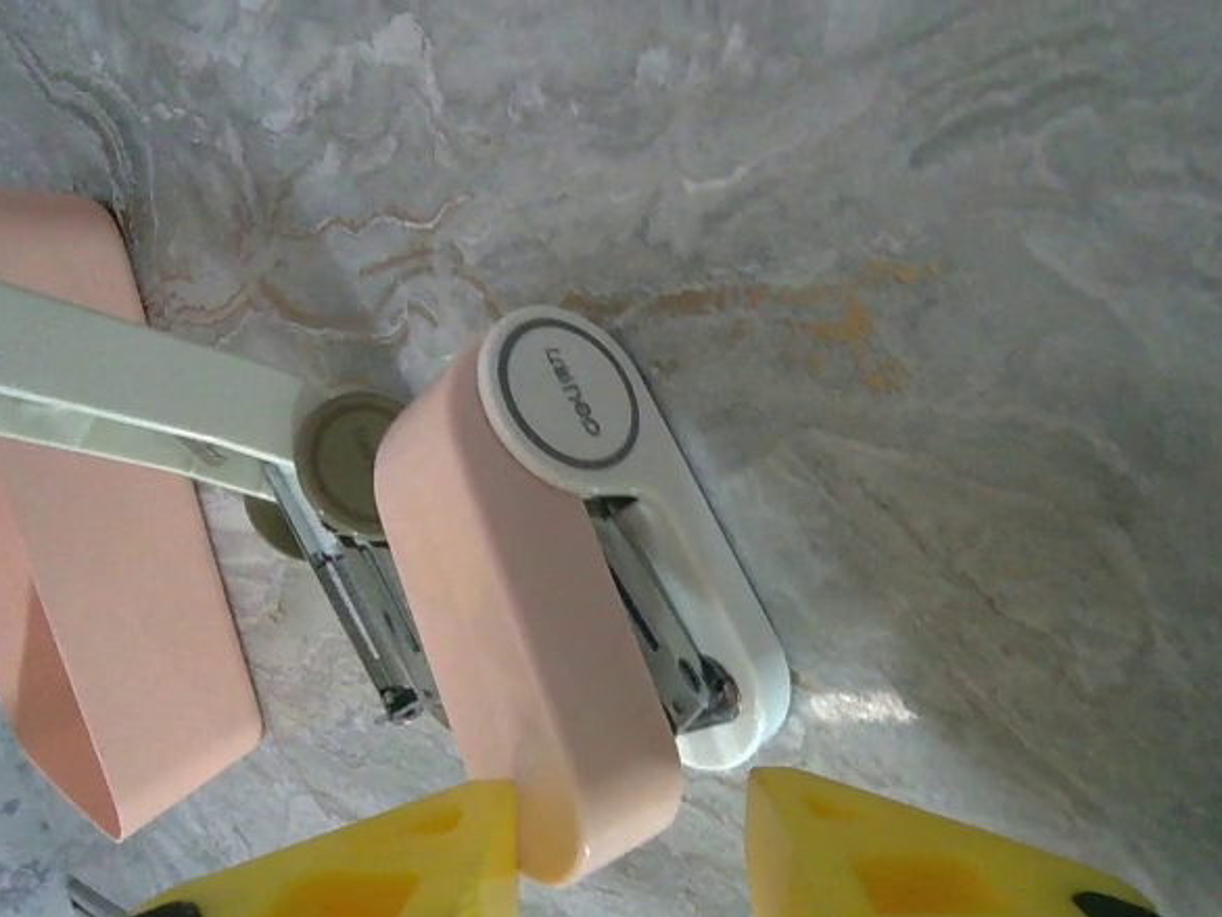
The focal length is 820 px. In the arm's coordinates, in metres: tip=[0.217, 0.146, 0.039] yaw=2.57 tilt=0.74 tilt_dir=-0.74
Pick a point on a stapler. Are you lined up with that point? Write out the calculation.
Stapler: pixel (531, 648)
Where the gripper would land if lowered straight down: (636, 811)
Gap right in the image ≈ -0.009 m
Gap up in the image ≈ 0.020 m
Image right, in the arm's axes = (cos(yaw), sin(yaw)) = (cos(2.57), sin(2.57)) = (-0.841, 0.541)
Image up, in the arm's axes = (-sin(yaw), cos(yaw)) = (-0.541, -0.841)
Move = gap right × image right + gap up × image up = -0.009 × (-0.841, 0.541) + 0.020 × (-0.541, -0.841) = (-0.003, -0.022) m
Target = tip + move = (0.217, 0.146) + (-0.003, -0.022) = (0.214, 0.124) m
Length of the move = √((-0.003)² + (-0.022)²) = 0.022 m
Lined up (within 0.02 m)? 0.022 ≥ 0.02, so no
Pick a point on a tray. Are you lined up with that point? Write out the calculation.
Tray: pixel (82, 627)
Where the gripper would land if lowered straight down: (636, 811)
Gap right in the image ≈ -0.174 m
Gap up in the image ≈ -0.029 m, after correcting for the viewing angle (in raw pixels, the point is above the landing spot)
Image right, in the arm's axes = (cos(yaw), sin(yaw)) = (cos(2.57), sin(2.57)) = (-0.841, 0.541)
Image up, in the arm's axes = (-sin(yaw), cos(yaw)) = (-0.541, -0.841)
Move = gap right × image right + gap up × image up = -0.174 × (-0.841, 0.541) + (-0.029) × (-0.541, -0.841) = (0.162, -0.070) m
Target = tip + move = (0.217, 0.146) + (0.162, -0.070) = (0.379, 0.076) m
Length of the move = √(0.162² + (-0.070)²) = 0.176 m
Lined up (within 0.02 m)? 0.176 ≥ 0.02, so no
